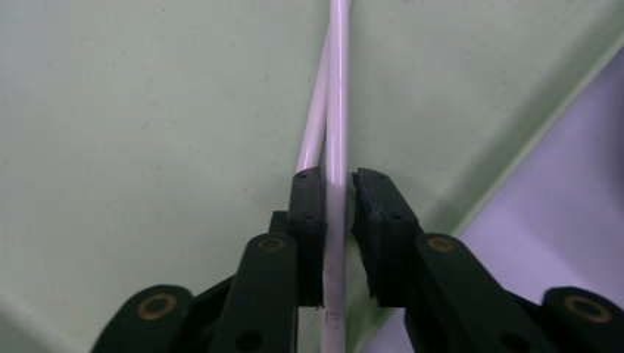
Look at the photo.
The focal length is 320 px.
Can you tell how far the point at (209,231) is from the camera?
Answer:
112 millimeters
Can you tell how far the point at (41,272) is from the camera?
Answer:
116 millimeters
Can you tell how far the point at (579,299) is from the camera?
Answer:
56 millimeters
